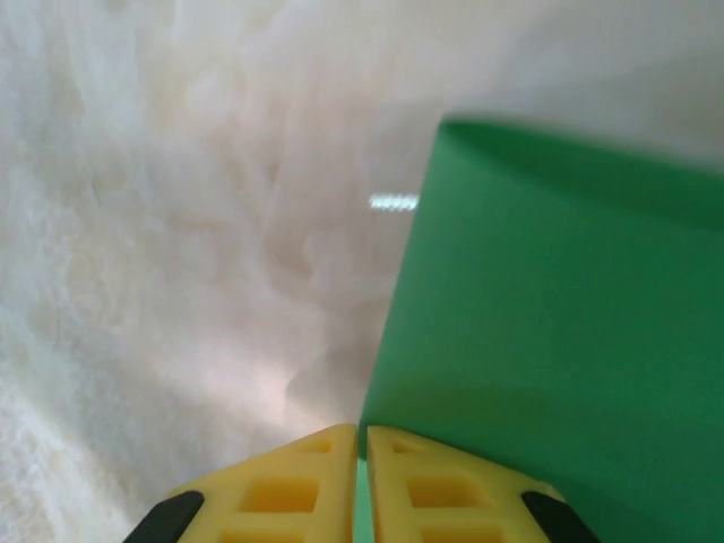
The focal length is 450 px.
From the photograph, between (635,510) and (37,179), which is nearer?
(635,510)

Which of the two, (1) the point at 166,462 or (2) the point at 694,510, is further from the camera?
(1) the point at 166,462

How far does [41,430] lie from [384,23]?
0.806ft

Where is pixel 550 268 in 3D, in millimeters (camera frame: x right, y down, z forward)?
(27, -1, 63)

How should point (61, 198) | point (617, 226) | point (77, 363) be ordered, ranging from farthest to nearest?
1. point (77, 363)
2. point (61, 198)
3. point (617, 226)

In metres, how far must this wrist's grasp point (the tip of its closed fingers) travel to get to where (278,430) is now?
0.029

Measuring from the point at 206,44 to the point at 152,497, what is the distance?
154 millimetres

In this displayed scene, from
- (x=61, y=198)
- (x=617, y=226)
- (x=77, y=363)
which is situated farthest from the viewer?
(x=77, y=363)

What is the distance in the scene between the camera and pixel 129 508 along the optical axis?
177 mm

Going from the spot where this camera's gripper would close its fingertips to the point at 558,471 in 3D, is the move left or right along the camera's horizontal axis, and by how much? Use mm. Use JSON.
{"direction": "right", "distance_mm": 30}

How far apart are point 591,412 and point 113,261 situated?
135 millimetres

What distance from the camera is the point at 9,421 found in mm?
244

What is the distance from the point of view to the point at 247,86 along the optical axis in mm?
90

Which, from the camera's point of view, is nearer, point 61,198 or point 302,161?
point 302,161

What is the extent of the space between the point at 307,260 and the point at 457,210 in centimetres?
3.6

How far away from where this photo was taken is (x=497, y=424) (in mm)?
73

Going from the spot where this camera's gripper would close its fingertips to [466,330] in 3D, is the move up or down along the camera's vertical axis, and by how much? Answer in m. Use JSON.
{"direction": "up", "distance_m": 0.026}

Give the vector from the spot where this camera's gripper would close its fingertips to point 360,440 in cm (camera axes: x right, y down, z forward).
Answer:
(-0.1, -0.1, 0.0)

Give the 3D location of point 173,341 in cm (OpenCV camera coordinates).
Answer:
(-5.5, 1.9, 12.9)

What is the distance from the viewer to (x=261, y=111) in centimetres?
9.0

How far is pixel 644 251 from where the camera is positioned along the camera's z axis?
0.186 feet

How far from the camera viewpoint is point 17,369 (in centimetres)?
21.5

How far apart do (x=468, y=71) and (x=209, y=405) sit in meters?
0.108

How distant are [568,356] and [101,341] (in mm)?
153

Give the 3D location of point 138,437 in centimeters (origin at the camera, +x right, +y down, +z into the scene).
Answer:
(-8.0, 5.7, 15.7)

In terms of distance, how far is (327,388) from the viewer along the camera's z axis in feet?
0.323

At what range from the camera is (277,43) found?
84 millimetres
